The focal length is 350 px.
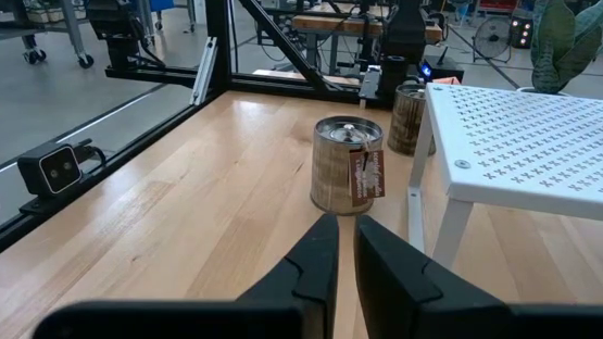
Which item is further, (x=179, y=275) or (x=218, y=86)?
(x=218, y=86)

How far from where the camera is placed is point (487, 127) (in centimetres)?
27.9

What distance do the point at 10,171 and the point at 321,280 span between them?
7.952ft

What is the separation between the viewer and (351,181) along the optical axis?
36.3 cm

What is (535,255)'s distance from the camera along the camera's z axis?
34.3cm

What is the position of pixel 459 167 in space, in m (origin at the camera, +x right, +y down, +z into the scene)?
(0.100, -0.001, 0.219)

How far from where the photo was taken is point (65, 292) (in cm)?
29.7

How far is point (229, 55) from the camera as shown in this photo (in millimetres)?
740

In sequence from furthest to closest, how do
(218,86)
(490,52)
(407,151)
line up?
(490,52) → (218,86) → (407,151)

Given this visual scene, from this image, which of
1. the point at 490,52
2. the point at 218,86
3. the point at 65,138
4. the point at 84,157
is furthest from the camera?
the point at 490,52

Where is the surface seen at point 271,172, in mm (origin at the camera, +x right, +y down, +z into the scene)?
(-40, 4, 475)

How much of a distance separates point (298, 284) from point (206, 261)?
28.8 centimetres

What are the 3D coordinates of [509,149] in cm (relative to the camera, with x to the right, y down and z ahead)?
(14.8, -1.4, 24.4)

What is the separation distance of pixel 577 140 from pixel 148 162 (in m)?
0.48

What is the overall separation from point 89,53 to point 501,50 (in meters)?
4.34

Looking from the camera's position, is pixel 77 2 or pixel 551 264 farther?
pixel 77 2

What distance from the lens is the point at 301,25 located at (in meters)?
1.84

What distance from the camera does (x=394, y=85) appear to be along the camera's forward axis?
0.69 metres

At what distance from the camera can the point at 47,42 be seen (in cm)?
435.7

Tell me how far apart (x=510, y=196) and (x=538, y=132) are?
110mm

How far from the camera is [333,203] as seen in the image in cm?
39.4

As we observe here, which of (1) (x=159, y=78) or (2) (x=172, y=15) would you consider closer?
(1) (x=159, y=78)

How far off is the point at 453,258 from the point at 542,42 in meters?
0.47
